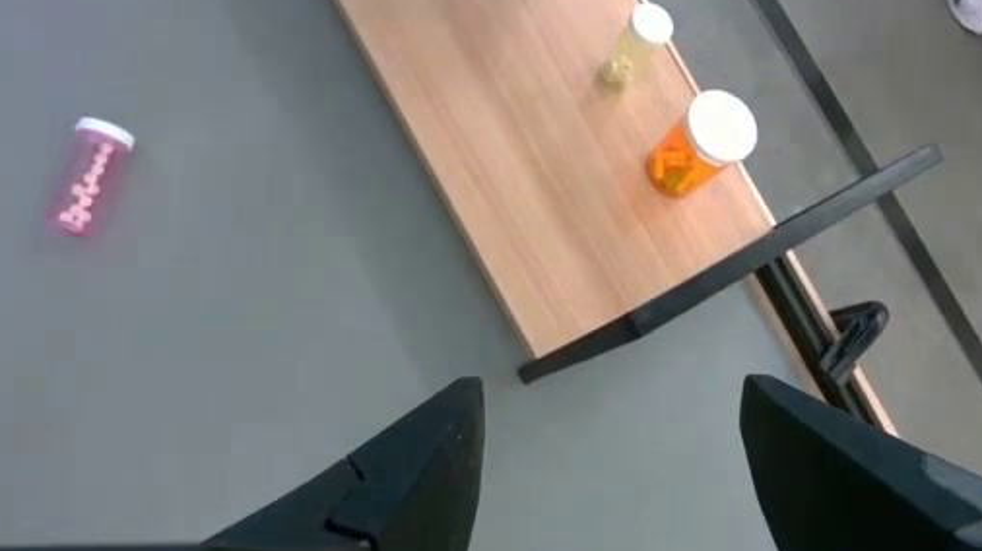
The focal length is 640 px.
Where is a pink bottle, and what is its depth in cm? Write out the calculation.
Location: (103, 142)
Opposite edges: (72, 233), (109, 123)
Apparent size = √((109 - 72)² + (233 - 123)²) = 116 px
Actual size ≈ 6.4 cm
Depth = focal length · actual size / apparent size = 640 · 6.4 / 116 = 35.3 cm
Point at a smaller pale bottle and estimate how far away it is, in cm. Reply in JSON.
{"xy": [643, 37], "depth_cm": 36.9}
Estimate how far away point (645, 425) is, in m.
0.422
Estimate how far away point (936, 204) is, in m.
1.671
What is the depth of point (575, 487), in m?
0.400
